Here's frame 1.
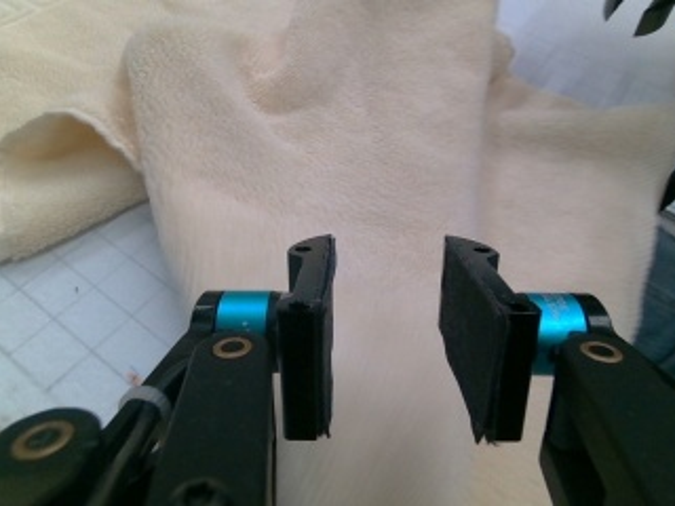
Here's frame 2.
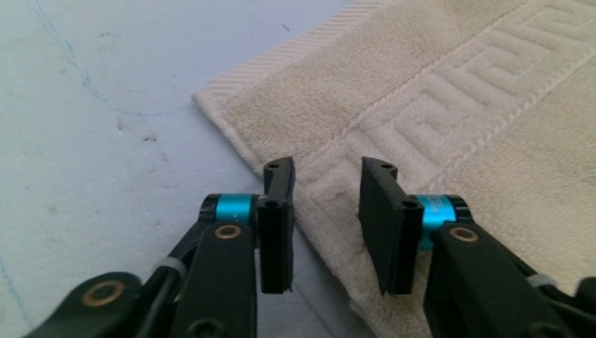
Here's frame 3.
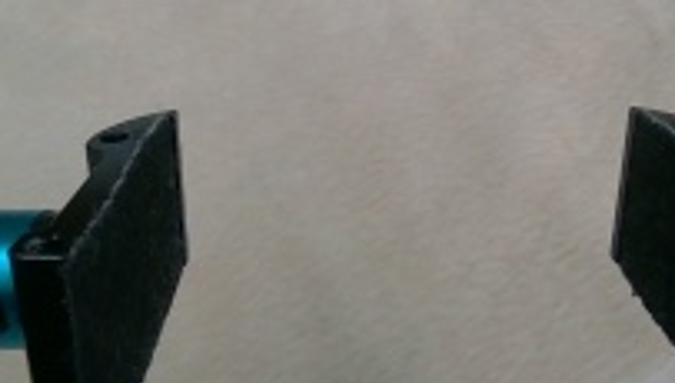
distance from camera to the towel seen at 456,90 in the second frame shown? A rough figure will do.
Its depth is about 0.14 m.
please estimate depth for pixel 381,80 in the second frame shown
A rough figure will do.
About 0.14 m.
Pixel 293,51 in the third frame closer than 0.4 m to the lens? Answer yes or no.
Yes.
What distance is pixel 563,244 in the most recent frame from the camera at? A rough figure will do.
Around 0.19 m.
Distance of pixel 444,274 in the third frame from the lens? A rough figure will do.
The camera is 0.18 m from pixel 444,274 in the third frame.
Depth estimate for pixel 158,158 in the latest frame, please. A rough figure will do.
Roughly 0.10 m from the viewpoint.
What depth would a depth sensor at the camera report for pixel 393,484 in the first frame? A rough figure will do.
Around 0.16 m.
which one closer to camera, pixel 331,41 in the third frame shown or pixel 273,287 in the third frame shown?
Pixel 273,287 in the third frame shown sits closer.
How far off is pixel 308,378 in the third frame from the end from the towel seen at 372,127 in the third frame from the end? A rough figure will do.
Close to 0.20 m.
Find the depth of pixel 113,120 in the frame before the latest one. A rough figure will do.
0.13 m or so.
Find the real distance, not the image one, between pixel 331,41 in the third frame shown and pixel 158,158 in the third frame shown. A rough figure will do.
Straight line: 0.13 m.
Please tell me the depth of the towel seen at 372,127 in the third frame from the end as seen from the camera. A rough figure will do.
0.25 m, roughly.
